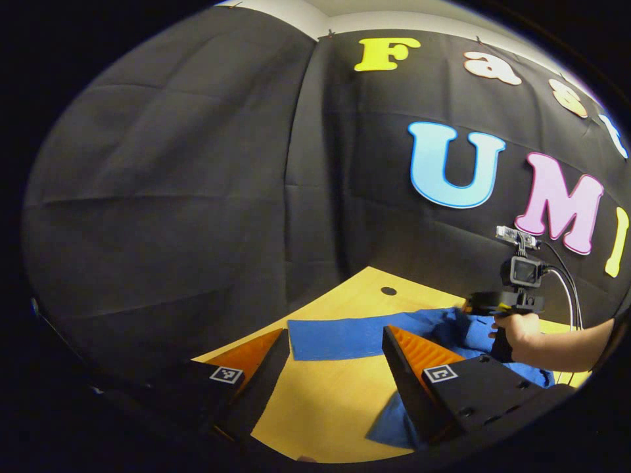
depth from camera for the surface at 457,159
Measure in cm.
52.4 centimetres
depth from camera for the surface at 380,387
Measure in cm.
27.4 centimetres
depth from camera for the surface at 335,344
Measure in cm.
38.8 centimetres
